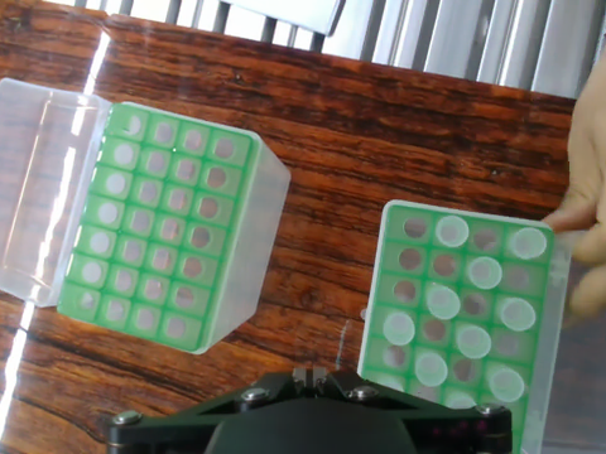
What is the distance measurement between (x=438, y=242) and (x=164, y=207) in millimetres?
147

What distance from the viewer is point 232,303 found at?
342 millimetres

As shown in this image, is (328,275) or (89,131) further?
(89,131)

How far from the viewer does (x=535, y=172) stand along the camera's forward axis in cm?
41.4

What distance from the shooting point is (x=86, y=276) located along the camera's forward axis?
0.32m

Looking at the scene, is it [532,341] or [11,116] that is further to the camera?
[11,116]

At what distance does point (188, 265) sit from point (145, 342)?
17.4cm

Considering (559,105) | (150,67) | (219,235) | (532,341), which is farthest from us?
(150,67)

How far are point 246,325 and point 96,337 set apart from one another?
0.12m

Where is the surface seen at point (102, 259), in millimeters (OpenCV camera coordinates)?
(-109, 18, 317)

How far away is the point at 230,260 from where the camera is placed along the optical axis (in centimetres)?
30.6

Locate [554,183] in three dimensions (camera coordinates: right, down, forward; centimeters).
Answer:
(18.4, -3.2, 41.1)

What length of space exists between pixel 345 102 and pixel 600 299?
22.5 centimetres

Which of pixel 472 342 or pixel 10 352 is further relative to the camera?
pixel 10 352

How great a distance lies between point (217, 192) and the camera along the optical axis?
1.011ft

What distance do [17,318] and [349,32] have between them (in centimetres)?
35.1

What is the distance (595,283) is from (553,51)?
0.618ft

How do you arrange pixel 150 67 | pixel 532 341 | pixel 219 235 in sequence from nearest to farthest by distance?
pixel 532 341 < pixel 219 235 < pixel 150 67

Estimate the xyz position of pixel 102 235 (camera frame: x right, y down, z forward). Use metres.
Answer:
(-0.110, 0.004, 0.318)

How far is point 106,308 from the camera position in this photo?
0.32 m

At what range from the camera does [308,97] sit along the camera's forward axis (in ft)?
1.45

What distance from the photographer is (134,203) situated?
1.037ft

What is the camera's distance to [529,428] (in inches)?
11.12
